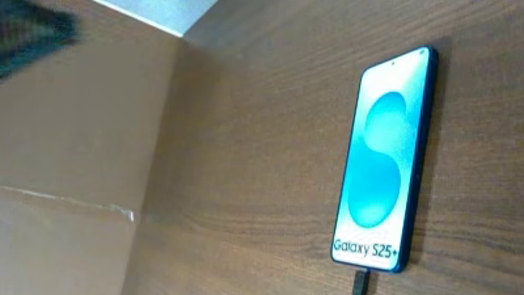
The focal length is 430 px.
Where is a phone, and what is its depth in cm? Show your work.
Location: (388, 139)
Edge pixels: (367, 266), (402, 54)
Apparent span = √((402 − 367)² + (266 − 54)²) = 215 px
Real span ≈ 15.9 cm
Depth = focal length × real span ÷ apparent span = 430 × 15.9 ÷ 215 = 31.8 cm
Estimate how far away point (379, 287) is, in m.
0.294
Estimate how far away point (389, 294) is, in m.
0.285
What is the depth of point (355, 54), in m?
0.383
